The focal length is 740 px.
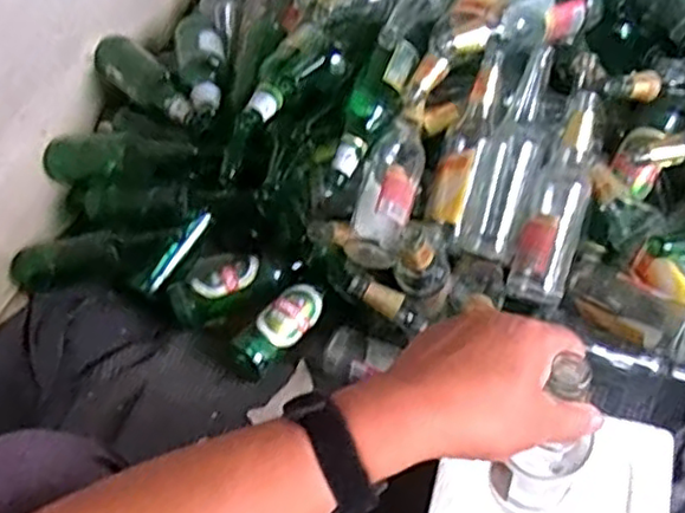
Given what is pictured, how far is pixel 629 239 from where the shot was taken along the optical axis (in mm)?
908

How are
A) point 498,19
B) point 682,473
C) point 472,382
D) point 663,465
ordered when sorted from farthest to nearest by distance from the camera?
point 498,19
point 682,473
point 663,465
point 472,382

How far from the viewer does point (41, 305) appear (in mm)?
1077

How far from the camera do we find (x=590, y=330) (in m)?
0.89

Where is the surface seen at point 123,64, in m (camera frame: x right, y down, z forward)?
(-0.308, -0.271, 1.060)

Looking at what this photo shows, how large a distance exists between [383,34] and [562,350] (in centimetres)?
58.4

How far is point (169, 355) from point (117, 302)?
0.12 meters

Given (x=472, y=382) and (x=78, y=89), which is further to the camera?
(x=78, y=89)

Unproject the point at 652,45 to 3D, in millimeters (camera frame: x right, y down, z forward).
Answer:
(446, -304, 1043)

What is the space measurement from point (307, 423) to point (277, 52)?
0.72 metres

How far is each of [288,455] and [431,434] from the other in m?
0.07

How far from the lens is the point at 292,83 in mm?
866

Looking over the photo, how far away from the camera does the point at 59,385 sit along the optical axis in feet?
3.39

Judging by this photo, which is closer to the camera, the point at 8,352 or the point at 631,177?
the point at 631,177

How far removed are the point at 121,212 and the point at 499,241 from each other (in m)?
0.55

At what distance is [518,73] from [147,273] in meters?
0.58

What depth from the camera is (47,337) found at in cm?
105.8

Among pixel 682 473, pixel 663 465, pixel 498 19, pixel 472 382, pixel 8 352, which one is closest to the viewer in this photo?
pixel 472 382

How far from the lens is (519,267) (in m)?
0.91

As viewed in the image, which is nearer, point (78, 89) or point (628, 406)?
point (628, 406)

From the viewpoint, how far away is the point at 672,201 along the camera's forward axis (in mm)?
996

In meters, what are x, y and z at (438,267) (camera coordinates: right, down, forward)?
(0.119, 0.014, 0.910)

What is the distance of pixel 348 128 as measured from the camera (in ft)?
3.12
